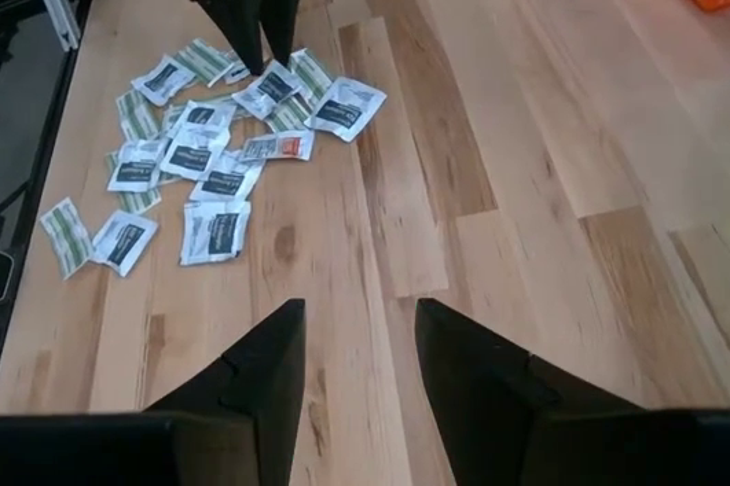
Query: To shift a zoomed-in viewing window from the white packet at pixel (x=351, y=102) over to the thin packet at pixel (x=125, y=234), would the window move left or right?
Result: Left
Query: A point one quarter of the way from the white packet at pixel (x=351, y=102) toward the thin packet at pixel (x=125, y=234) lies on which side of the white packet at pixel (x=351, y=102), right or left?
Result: Left
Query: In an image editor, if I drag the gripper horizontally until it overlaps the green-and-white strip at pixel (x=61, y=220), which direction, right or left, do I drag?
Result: Left
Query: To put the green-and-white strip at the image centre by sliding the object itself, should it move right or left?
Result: Right
